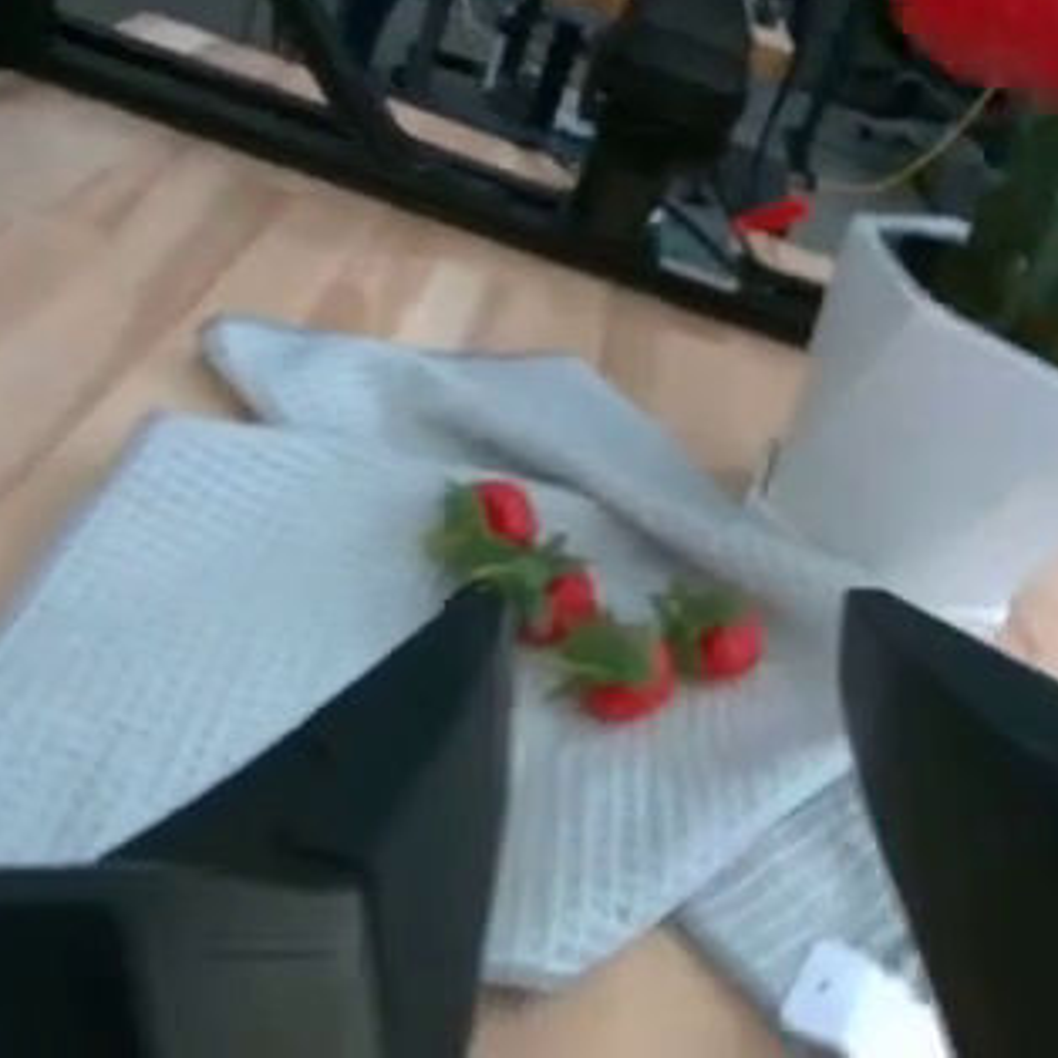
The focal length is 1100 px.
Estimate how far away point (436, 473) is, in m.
0.411
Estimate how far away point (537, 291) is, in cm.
61.9
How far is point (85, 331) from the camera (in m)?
0.444
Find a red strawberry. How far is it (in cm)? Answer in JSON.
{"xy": [564, 604], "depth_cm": 36.6}
